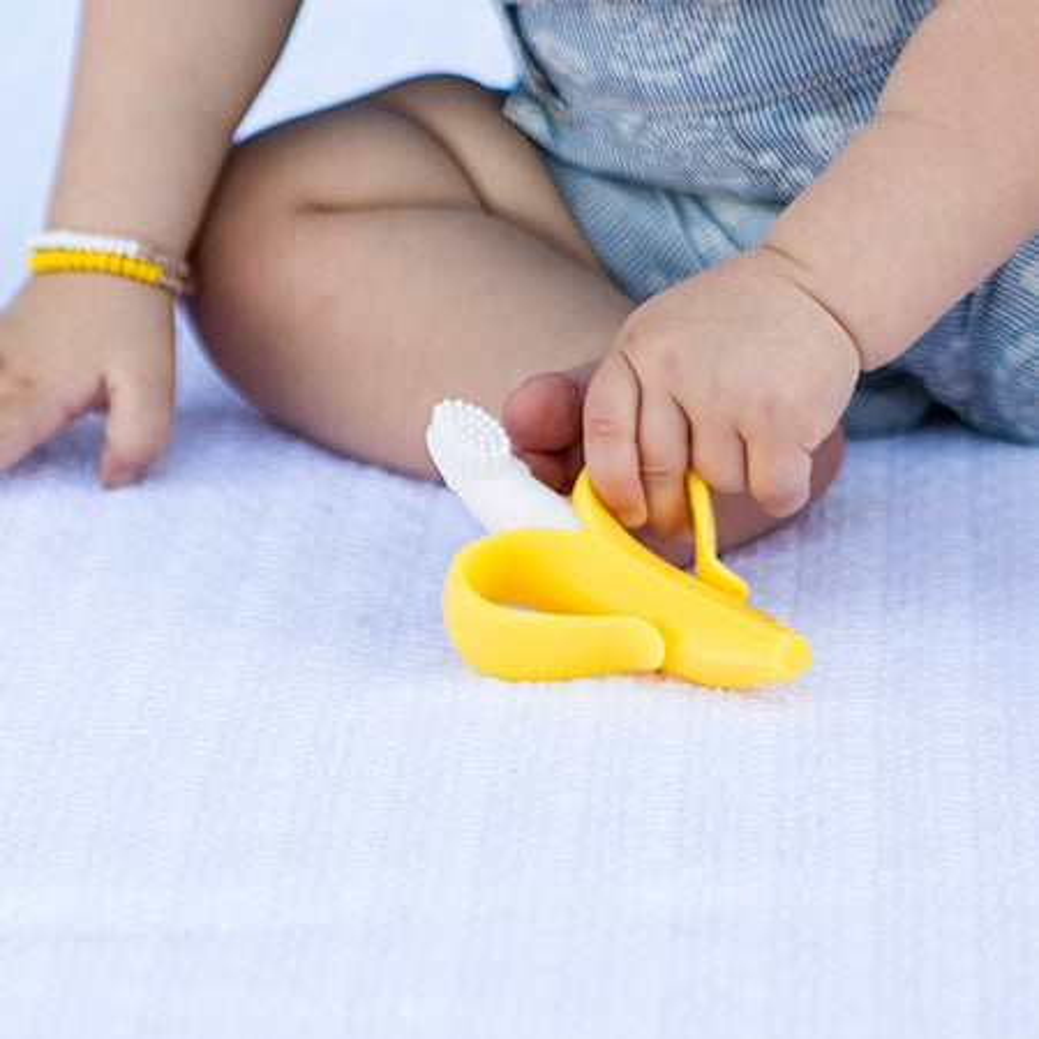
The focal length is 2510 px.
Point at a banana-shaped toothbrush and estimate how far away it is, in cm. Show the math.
Position in the image: (589, 580)
Endpoints: (428, 442), (793, 677)
Size in pixels = √((793 − 428)² + (677 − 442)²) = 434 px
Real size ≈ 9.7 cm
Depth = focal length × real size ÷ size in pixels = 2510 × 9.7 ÷ 434 = 56.1 cm
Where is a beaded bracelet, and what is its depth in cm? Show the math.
Position in the image: (107, 259)
Endpoints: (26, 243), (190, 273)
Size in pixels = √((190 − 26)² + (273 − 243)²) = 167 px
Real size ≈ 4.6 cm
Depth = focal length × real size ÷ size in pixels = 2510 × 4.6 ÷ 167 = 69.1 cm
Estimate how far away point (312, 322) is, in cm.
69.6
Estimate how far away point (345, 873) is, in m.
0.504
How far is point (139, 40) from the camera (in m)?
0.721
